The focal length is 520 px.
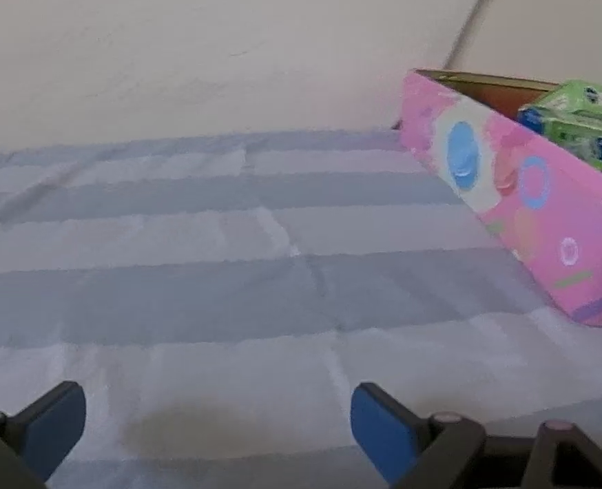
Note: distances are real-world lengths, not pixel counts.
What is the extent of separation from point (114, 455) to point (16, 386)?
0.055 metres

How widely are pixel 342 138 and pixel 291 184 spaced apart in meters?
0.132

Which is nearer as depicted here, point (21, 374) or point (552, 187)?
point (21, 374)

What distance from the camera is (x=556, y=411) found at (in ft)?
0.582

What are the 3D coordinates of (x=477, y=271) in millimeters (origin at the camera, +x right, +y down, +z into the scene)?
(96, 13, 266)

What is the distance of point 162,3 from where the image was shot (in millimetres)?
408

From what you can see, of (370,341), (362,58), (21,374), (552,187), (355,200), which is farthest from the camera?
(362,58)

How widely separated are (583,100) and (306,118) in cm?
26.2

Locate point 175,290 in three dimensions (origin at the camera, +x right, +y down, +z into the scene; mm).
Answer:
(-58, 21, 234)

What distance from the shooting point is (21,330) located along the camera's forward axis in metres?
0.198

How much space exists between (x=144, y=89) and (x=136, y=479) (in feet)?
1.247

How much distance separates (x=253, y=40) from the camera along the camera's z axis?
17.51 inches

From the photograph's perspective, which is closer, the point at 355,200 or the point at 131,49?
the point at 355,200

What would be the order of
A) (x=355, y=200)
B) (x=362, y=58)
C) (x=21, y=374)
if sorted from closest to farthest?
(x=21, y=374)
(x=355, y=200)
(x=362, y=58)

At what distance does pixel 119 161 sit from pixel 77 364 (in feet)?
0.790

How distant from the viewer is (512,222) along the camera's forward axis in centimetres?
28.3

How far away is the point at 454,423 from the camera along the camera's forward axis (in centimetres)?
9.8

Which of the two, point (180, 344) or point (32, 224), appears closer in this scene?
point (180, 344)

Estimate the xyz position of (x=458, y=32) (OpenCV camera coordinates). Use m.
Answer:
(0.168, -0.217, 0.484)

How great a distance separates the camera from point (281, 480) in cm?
14.7

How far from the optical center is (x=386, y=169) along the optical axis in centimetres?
39.6

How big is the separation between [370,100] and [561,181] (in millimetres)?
296

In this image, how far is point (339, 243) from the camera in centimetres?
28.4
